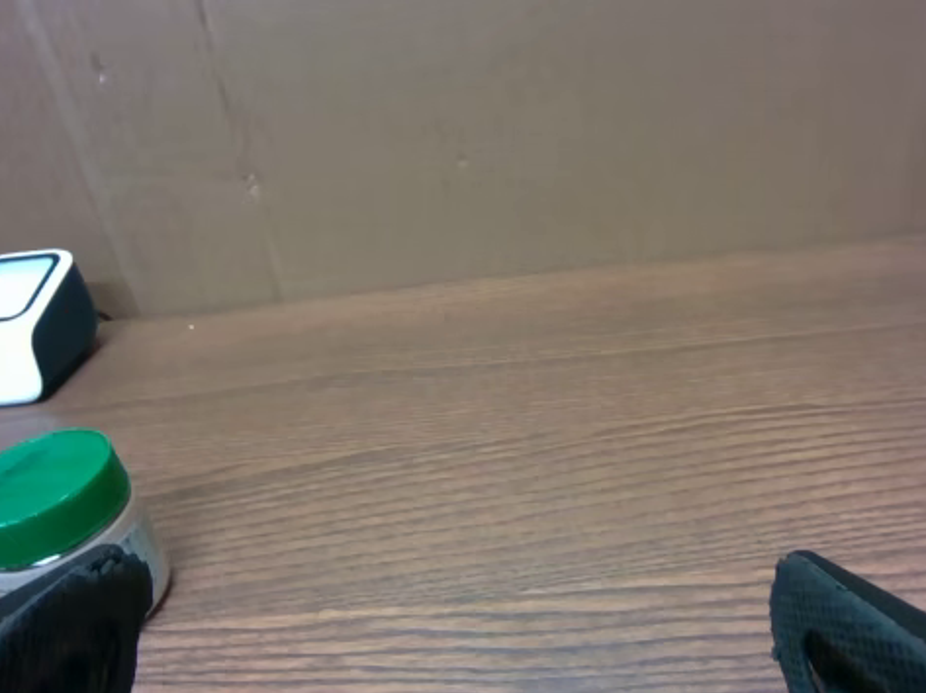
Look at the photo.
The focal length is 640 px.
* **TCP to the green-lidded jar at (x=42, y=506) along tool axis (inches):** 5.3
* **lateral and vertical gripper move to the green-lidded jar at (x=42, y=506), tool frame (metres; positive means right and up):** [-0.177, -0.094]
